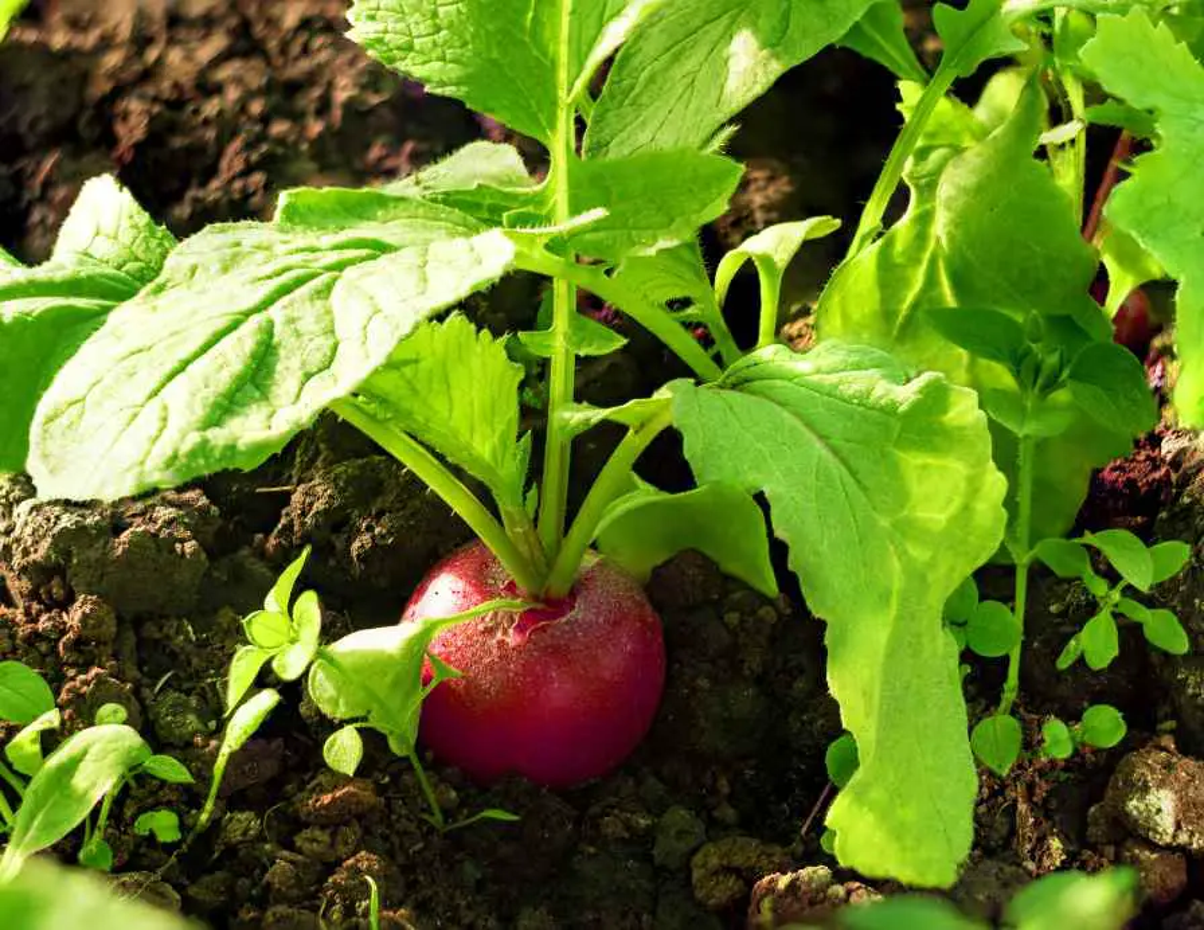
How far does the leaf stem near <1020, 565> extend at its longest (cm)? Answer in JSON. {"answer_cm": 3.5}
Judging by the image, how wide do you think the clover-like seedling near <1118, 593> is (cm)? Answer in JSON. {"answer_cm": 2.1}
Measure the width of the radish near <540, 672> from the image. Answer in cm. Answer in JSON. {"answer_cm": 3.4}
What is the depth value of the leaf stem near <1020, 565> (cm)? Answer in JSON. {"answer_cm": 29.2}
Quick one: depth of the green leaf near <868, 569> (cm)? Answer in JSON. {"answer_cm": 26.0}
